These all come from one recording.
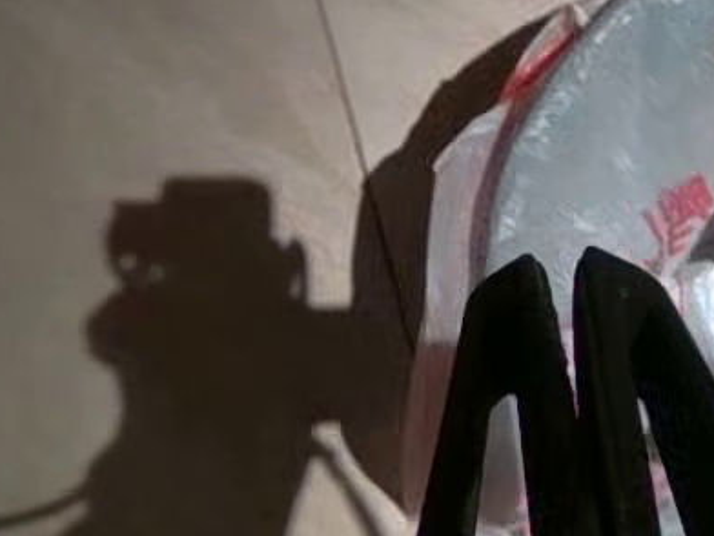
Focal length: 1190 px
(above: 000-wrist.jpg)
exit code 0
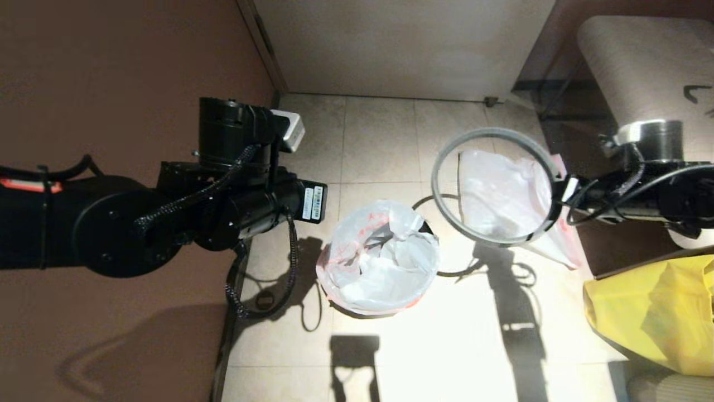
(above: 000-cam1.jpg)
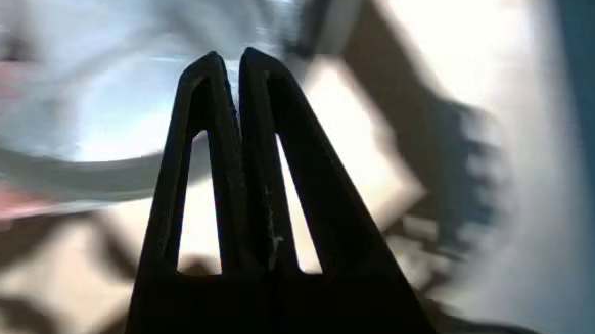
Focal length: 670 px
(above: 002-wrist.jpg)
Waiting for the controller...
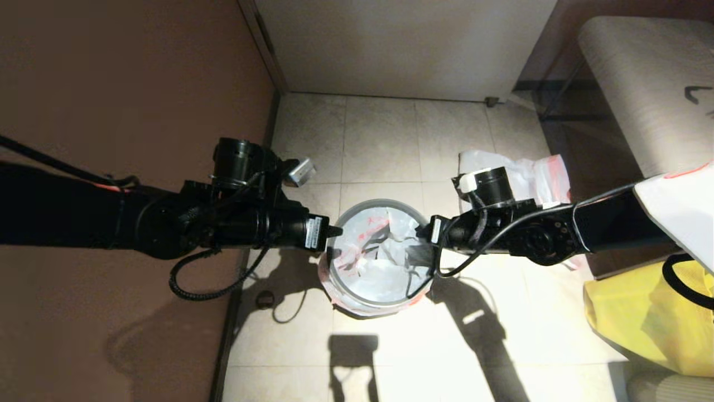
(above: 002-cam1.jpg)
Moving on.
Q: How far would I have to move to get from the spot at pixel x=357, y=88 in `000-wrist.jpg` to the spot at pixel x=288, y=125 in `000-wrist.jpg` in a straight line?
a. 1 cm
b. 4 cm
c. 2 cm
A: b. 4 cm
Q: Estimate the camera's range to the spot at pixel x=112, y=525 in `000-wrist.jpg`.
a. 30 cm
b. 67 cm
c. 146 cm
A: b. 67 cm
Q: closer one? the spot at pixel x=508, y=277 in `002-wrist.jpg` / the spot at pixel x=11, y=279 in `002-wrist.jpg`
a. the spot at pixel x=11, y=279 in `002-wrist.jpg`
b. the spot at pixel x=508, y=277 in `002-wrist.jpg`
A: a. the spot at pixel x=11, y=279 in `002-wrist.jpg`
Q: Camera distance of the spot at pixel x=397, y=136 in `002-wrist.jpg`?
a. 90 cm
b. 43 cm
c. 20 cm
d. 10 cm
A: a. 90 cm
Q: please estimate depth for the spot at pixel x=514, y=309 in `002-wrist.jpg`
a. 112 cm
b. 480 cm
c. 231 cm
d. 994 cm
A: a. 112 cm
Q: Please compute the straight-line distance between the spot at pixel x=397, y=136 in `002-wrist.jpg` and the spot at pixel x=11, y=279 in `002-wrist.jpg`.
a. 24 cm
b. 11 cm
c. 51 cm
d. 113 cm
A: c. 51 cm
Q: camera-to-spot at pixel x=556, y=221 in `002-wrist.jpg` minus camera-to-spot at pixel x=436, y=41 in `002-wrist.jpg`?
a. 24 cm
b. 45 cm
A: a. 24 cm
